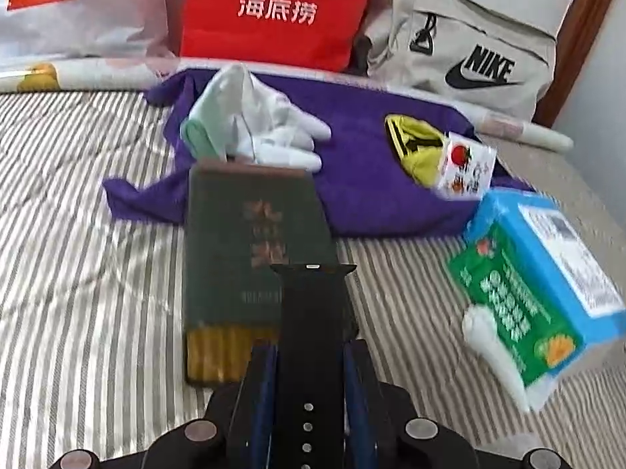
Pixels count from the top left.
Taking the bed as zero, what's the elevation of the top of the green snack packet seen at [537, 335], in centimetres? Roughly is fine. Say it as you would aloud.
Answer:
five centimetres
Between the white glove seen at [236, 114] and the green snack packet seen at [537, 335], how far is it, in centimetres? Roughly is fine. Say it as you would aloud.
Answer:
twenty-eight centimetres
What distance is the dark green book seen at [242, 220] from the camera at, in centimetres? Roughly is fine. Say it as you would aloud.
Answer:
twenty-one centimetres
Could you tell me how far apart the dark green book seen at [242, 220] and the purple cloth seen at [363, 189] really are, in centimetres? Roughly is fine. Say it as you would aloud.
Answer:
seventeen centimetres
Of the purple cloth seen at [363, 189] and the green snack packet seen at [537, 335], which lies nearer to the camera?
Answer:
the green snack packet
